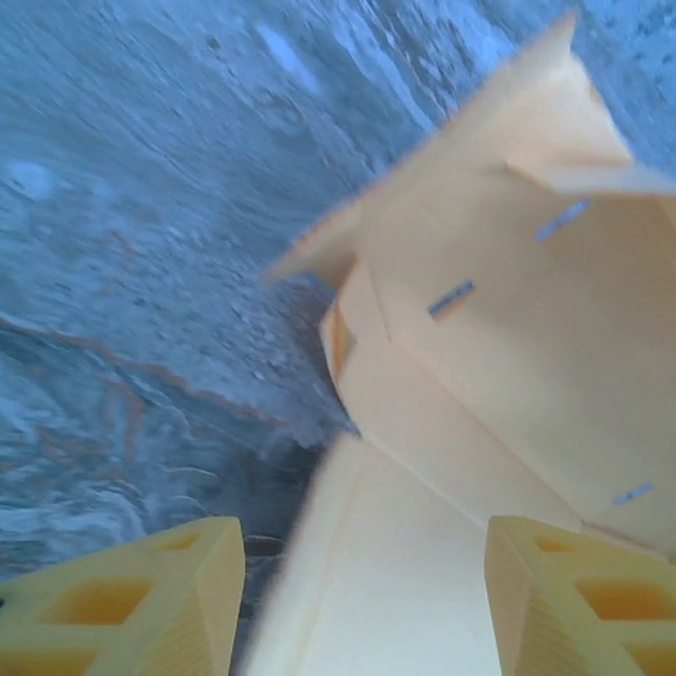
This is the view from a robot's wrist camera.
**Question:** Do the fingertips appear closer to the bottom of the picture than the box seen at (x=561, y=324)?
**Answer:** Yes.

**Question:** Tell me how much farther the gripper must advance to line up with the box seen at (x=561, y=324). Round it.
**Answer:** The box seen at (x=561, y=324) is 12 cm ahead.

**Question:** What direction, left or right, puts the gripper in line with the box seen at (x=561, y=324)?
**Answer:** That's right.

